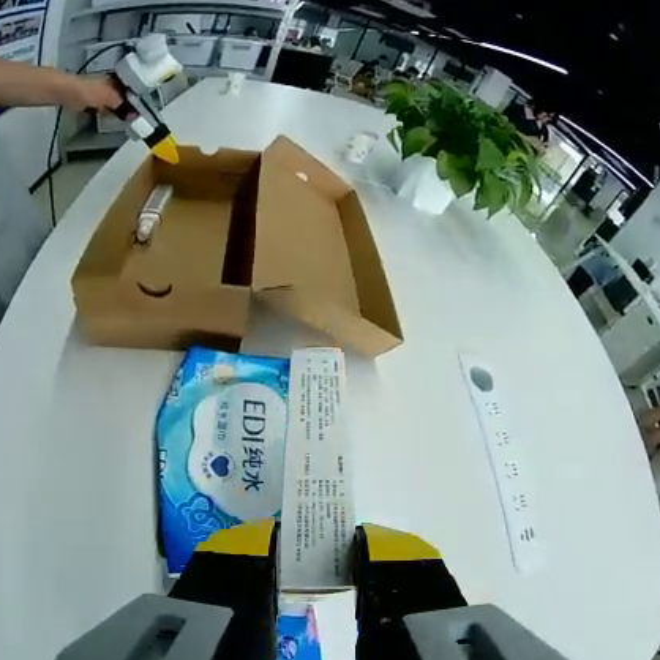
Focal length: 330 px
If paint floods the photo upward from the bottom, does the white power strip stay clear of it longer than the potted green plant?
no

Sliding a ruler held flat across the picture from its bottom edge upward, which of the white power strip or the potted green plant does the ruler reach first?
the white power strip

In which direction, right or left, would the white power strip travel across the frame if it were brought toward the middle?
left

